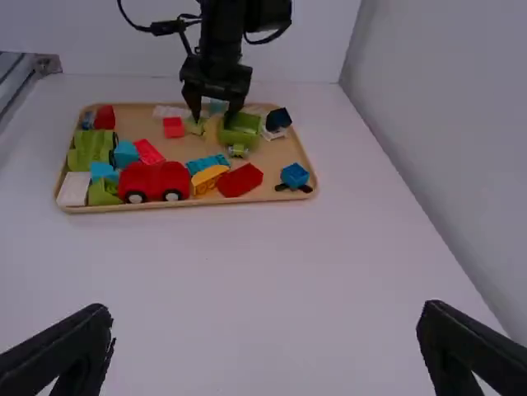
How wide is the yellow block seen at (203, 181), for grasping purposes? About 3.0 cm, judging by the image.
how big is the red wheeled car seen at (165, 181) lengthwise About 9.3 cm.
how far away is the yellow block seen at (203, 181) from the camera in this shot 45.1 cm from the camera.
